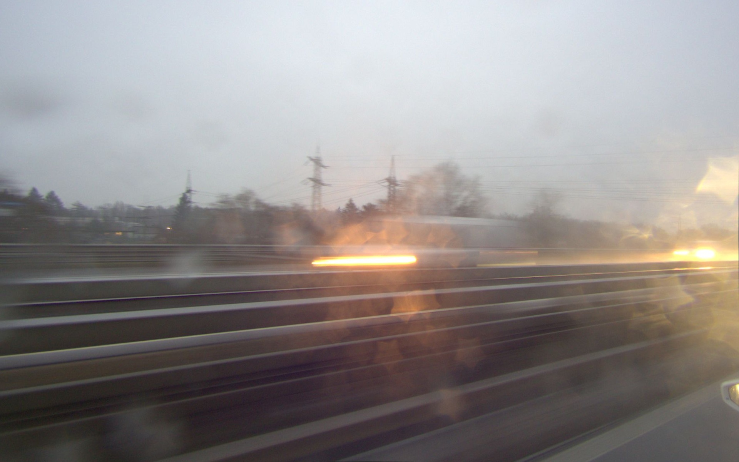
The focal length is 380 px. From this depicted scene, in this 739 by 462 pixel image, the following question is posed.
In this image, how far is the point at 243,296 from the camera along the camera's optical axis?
4134 mm

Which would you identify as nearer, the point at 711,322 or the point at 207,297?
the point at 207,297

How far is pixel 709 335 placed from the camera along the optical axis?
5.95 metres

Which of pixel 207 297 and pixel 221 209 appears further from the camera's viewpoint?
pixel 221 209

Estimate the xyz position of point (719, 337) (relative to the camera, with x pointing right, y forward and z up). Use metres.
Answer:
(5.57, 6.08, -1.60)

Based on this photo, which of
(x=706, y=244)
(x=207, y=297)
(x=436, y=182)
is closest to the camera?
(x=207, y=297)

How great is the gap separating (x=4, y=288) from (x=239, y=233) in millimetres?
16725

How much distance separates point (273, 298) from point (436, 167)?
43815 millimetres

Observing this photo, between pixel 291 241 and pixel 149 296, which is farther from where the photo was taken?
pixel 291 241

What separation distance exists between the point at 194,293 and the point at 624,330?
5511 millimetres

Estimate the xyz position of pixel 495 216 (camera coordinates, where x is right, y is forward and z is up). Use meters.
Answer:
(3.18, 9.78, 0.41)

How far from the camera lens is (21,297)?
291cm

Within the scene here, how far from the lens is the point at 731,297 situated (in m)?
6.55

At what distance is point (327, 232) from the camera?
72.4 feet

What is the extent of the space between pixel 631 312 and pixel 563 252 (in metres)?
31.2

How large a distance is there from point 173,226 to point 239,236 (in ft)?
9.71

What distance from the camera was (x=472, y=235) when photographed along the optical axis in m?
9.97

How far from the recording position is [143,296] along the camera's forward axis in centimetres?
351

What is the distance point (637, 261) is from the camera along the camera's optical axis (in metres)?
7.89

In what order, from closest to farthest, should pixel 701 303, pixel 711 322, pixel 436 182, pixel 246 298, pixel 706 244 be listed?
pixel 246 298 → pixel 701 303 → pixel 711 322 → pixel 706 244 → pixel 436 182

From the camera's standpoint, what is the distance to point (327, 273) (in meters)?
4.22

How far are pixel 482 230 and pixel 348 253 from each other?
12348 mm

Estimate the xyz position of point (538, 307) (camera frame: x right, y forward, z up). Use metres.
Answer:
(2.87, 6.53, -1.21)
